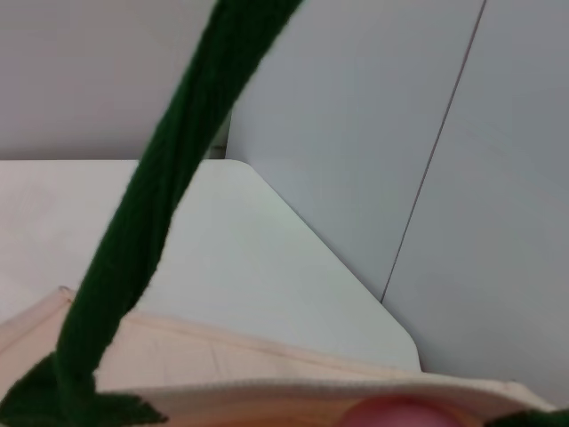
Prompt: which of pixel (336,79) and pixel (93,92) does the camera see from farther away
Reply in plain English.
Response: Pixel (93,92), it's more distant.

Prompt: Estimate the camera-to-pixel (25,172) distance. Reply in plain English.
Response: That's 0.622 m.

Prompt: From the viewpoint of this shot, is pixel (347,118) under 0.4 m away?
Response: No

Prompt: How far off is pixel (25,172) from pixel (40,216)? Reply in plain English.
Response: Roughly 0.104 m.

